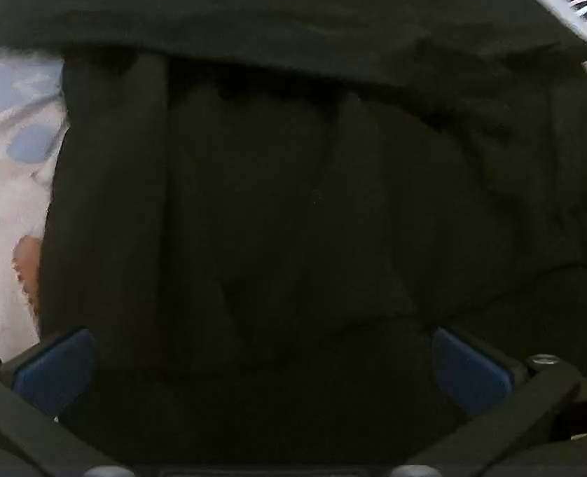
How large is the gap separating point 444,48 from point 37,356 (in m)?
0.338

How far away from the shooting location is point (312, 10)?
1.266ft

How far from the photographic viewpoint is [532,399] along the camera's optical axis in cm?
8.3

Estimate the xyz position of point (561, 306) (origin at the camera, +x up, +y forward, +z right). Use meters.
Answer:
(-0.034, 0.228, 0.129)

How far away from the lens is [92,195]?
21.4cm

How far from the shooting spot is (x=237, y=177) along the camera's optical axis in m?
0.250

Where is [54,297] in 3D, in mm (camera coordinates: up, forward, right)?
(-24, 187, -92)

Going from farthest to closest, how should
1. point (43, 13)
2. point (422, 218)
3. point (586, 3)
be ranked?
point (586, 3)
point (43, 13)
point (422, 218)

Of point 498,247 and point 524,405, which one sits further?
point 498,247

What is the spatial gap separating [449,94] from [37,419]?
1.002 ft

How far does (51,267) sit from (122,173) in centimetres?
5.5

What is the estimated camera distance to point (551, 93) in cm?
35.8

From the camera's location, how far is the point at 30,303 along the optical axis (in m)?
0.185

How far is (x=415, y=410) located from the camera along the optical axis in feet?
0.663

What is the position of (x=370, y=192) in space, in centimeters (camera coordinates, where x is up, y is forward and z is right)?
(2.1, 24.7, 3.7)

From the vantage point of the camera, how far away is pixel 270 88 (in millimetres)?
305

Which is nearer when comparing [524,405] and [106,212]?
[524,405]

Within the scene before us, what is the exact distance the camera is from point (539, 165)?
10.94 inches

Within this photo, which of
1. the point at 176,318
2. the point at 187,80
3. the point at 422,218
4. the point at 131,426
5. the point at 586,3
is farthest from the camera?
the point at 586,3

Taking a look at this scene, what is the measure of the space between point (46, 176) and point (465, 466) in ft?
0.789

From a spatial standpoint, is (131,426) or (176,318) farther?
(176,318)

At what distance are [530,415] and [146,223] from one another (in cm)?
17.2

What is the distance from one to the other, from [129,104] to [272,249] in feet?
0.373
